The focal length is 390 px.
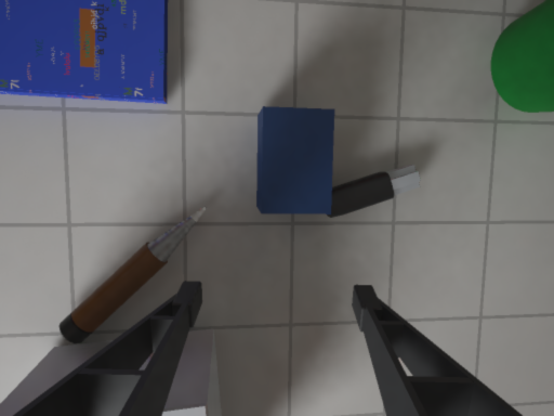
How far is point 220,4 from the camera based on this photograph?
0.602 feet

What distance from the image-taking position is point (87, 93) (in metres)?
0.172

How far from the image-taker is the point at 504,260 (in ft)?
0.713

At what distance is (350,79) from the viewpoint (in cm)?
19.5

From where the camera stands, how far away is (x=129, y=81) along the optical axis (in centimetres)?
17.3

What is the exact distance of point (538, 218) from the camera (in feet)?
0.711

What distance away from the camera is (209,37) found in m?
0.185

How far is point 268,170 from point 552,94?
5.16 inches

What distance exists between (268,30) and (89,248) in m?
0.137

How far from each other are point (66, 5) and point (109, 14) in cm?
1.8

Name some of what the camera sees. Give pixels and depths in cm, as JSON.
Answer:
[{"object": "plug", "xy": [372, 190], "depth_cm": 19.0}, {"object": "marker", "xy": [124, 282], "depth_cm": 17.9}, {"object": "block", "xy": [294, 160], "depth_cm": 16.7}]

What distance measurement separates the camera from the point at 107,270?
19.1cm

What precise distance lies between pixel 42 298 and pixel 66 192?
0.053 m

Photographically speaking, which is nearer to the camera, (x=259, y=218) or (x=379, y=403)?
(x=259, y=218)

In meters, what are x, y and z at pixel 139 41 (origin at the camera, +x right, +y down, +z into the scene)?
(-0.061, -0.073, 0.171)

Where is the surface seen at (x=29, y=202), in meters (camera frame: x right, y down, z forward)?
(-0.117, -0.003, 0.183)

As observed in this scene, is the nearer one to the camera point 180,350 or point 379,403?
point 180,350

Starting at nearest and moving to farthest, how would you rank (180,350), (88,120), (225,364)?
(180,350) < (88,120) < (225,364)
